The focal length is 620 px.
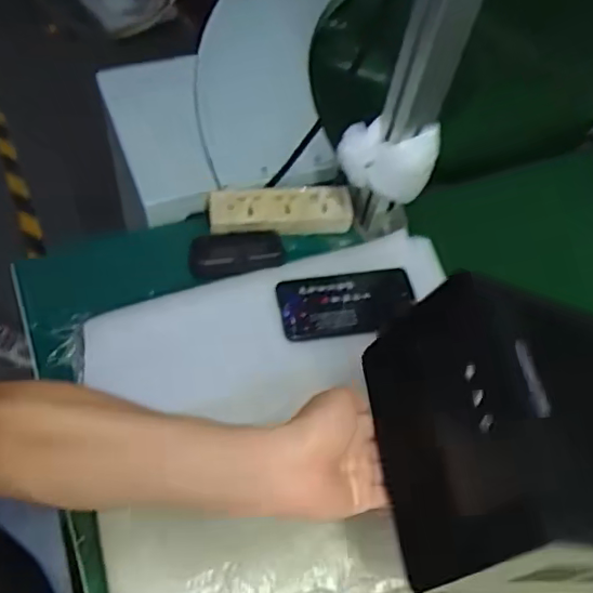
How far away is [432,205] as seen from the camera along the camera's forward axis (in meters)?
1.14

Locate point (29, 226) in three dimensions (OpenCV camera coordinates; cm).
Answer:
(-81.6, -21.4, 190.0)

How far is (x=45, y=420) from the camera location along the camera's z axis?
436 millimetres

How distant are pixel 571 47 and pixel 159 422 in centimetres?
102.7

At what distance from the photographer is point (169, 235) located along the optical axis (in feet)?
2.47

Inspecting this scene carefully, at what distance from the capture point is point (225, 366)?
0.68m

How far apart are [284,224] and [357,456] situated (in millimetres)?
349

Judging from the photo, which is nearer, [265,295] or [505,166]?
[265,295]

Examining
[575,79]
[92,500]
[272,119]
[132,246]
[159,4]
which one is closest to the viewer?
[92,500]

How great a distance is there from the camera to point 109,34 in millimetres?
2449

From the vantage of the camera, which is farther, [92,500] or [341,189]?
[341,189]

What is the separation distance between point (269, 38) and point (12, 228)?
127.3cm

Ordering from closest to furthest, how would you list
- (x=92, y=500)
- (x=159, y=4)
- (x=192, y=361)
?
(x=92, y=500)
(x=192, y=361)
(x=159, y=4)

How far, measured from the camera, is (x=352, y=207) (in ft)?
2.54

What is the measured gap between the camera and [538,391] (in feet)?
1.24

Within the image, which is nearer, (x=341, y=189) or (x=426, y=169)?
(x=426, y=169)

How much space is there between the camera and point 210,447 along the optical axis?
16.68 inches

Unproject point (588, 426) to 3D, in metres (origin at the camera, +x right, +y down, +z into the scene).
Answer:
(0.194, 0.087, 0.413)

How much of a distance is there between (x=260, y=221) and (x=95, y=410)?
0.36 metres

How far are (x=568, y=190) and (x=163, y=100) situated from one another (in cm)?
68.8

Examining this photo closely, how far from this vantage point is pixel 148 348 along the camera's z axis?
0.68 m

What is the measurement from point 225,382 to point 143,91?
1.454 ft

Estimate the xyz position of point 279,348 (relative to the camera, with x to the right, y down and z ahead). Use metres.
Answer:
(-0.018, 0.057, 0.670)
